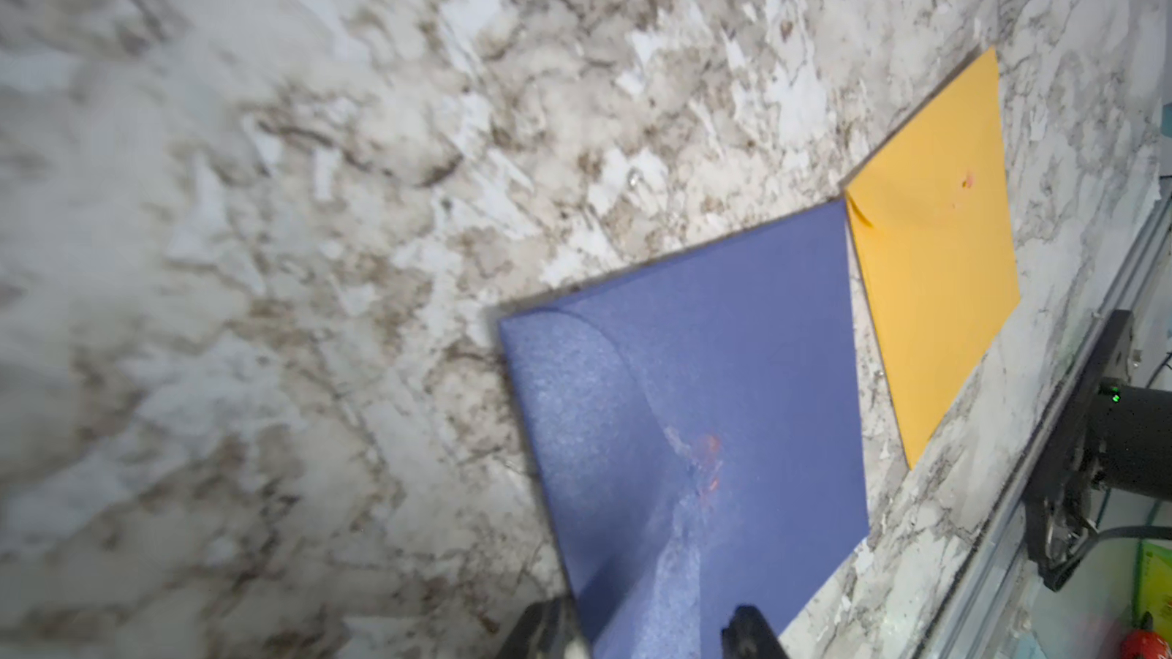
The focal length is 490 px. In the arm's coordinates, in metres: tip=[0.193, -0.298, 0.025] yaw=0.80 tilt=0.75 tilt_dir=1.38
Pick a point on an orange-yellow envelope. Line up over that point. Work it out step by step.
Orange-yellow envelope: pixel (929, 203)
Where the gripper would land: (603, 595)
Offset right in the picture ≈ 0.136 m
Offset up in the picture ≈ 0.090 m
Picture right, in the arm's axes = (cos(yaw), sin(yaw)) = (cos(0.80), sin(0.80)) = (0.697, 0.717)
Picture up, in the arm's axes = (-sin(yaw), cos(yaw)) = (-0.717, 0.697)
Move = offset right × picture right + offset up × picture up = 0.136 × (0.697, 0.717) + 0.090 × (-0.717, 0.697) = (0.030, 0.160) m
Target = tip + move = (0.193, -0.298) + (0.030, 0.160) = (0.223, -0.138) m
Distance to move = √(0.030² + 0.160²) = 0.163 m
Lined up already (within 0.02 m)? 0.163 ≥ 0.02, so no
